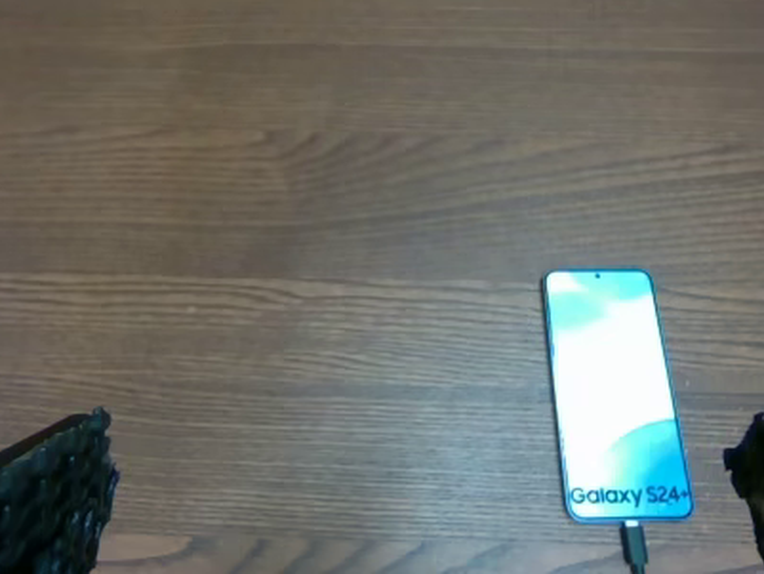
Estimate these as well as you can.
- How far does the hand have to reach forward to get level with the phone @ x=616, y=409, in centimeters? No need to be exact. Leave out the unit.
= 23
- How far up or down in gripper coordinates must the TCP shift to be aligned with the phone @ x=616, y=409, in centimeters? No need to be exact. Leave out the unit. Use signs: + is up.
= -20
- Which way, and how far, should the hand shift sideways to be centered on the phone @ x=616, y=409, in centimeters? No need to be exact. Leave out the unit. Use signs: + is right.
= +13
